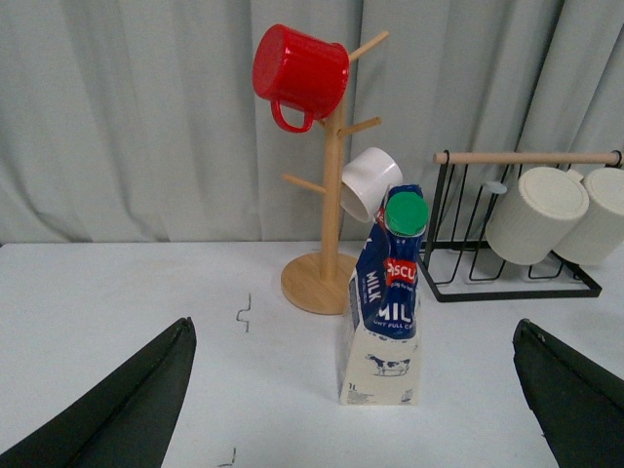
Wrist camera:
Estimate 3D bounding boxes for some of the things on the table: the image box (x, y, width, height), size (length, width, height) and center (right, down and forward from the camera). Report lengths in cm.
- milk carton: [337, 185, 91, 220], [8.5, 5.6, 21.3], [5.3, 6.7, 32.7] cm

